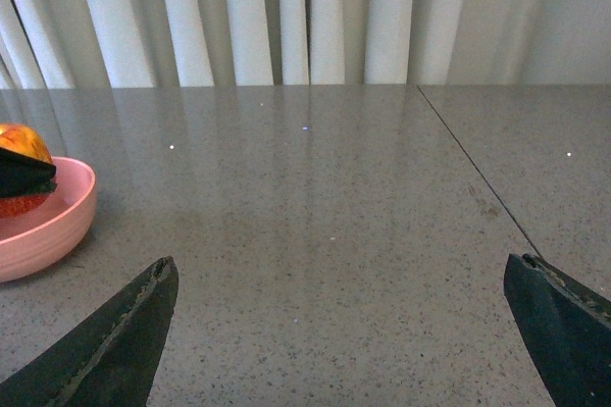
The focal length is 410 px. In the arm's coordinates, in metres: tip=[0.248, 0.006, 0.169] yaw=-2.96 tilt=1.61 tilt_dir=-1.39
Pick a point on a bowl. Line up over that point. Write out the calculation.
Bowl: pixel (11, 248)
Where the gripper would land: below the picture
Error right in the picture ≈ -0.202 m
Error up in the picture ≈ 0.138 m
Picture right, in the arm's axes = (cos(yaw), sin(yaw)) = (cos(-2.96), sin(-2.96)) = (-0.984, -0.181)
Picture up, in the arm's axes = (-sin(yaw), cos(yaw)) = (0.181, -0.984)
Move = error right × picture right + error up × picture up = -0.202 × (-0.984, -0.181) + 0.138 × (0.181, -0.984) = (0.224, -0.099) m
New position = tip + move = (0.248, 0.006) + (0.224, -0.099) = (0.472, -0.093) m
Distance to move = √(0.224² + (-0.099)²) = 0.245 m
Lined up to begin with (within 0.02 m)? 0.245 ≥ 0.02, so no
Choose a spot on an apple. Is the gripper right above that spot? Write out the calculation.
Apple: pixel (15, 138)
Where the gripper would land: below the picture
Error right in the picture ≈ -0.218 m
Error up in the picture ≈ 0.201 m
Picture right, in the arm's axes = (cos(yaw), sin(yaw)) = (cos(-2.96), sin(-2.96)) = (-0.984, -0.181)
Picture up, in the arm's axes = (-sin(yaw), cos(yaw)) = (0.181, -0.984)
Move = error right × picture right + error up × picture up = -0.218 × (-0.984, -0.181) + 0.201 × (0.181, -0.984) = (0.251, -0.158) m
New position = tip + move = (0.248, 0.006) + (0.251, -0.158) = (0.499, -0.152) m
Distance to move = √(0.251² + (-0.158)²) = 0.297 m
Lined up (within 0.02 m)? 0.297 ≥ 0.02, so no
